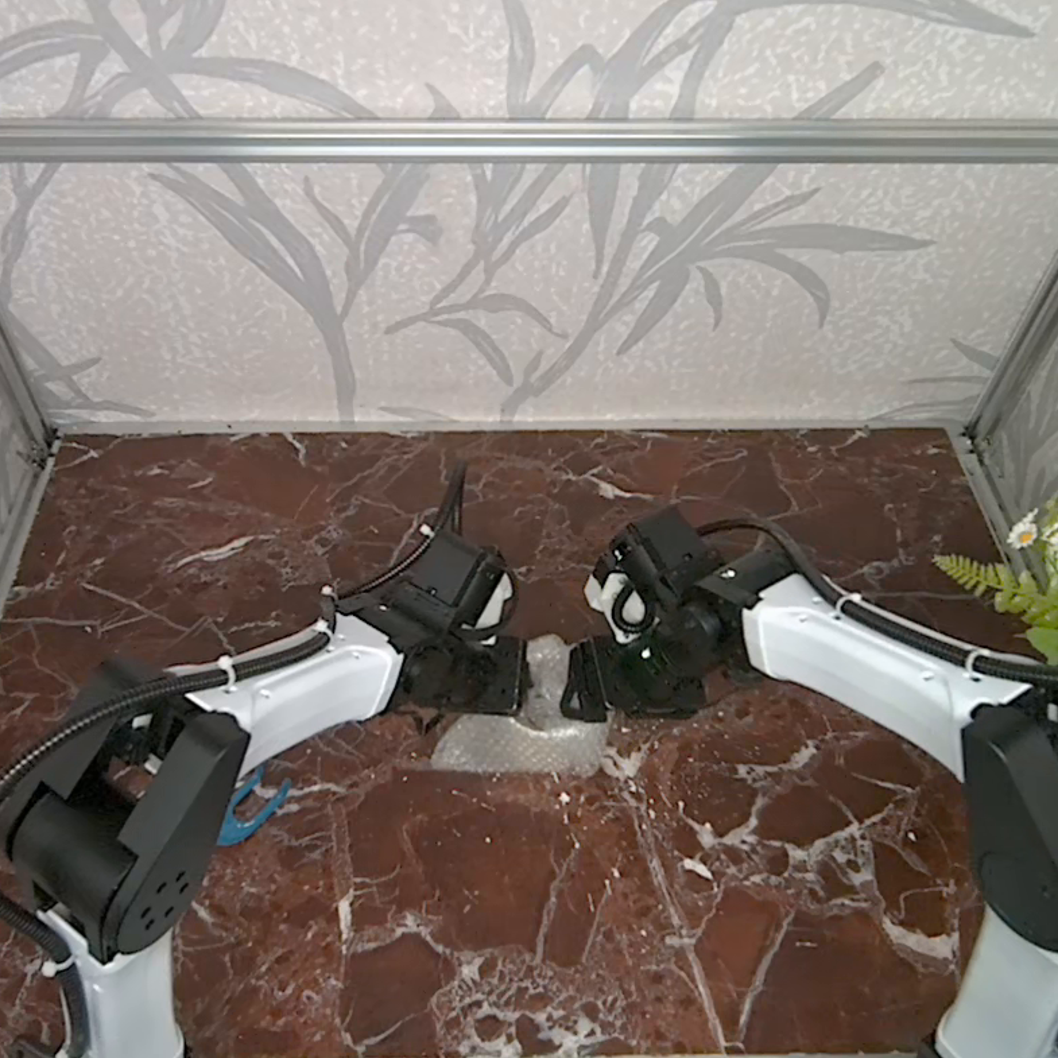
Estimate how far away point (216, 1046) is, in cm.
79.5
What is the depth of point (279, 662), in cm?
59.2
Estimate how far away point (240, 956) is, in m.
0.840
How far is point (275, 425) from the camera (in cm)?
126.2
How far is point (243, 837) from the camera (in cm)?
90.5
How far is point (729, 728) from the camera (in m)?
0.977
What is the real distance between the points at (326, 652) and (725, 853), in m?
0.472
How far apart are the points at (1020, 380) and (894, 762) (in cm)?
52.1
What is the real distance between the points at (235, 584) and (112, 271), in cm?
37.0
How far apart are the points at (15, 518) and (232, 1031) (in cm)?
68.6
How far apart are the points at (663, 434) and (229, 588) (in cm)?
55.2
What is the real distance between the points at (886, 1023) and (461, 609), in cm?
49.2
